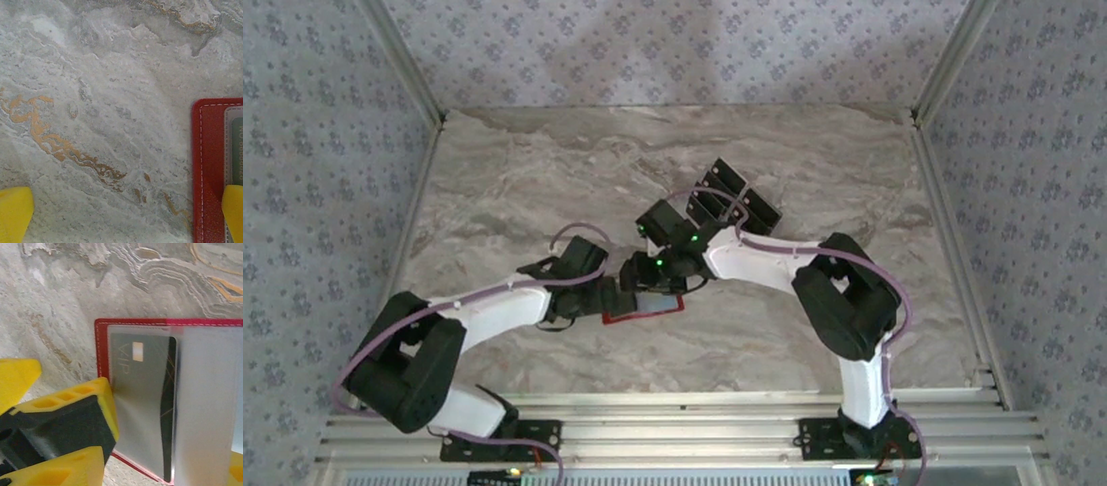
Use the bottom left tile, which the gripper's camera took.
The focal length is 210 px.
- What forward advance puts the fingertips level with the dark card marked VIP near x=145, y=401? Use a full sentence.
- The forward offset of the dark card marked VIP near x=145, y=401 from the gripper's fingertips along the gripper's pointing direction is 3.7 cm.
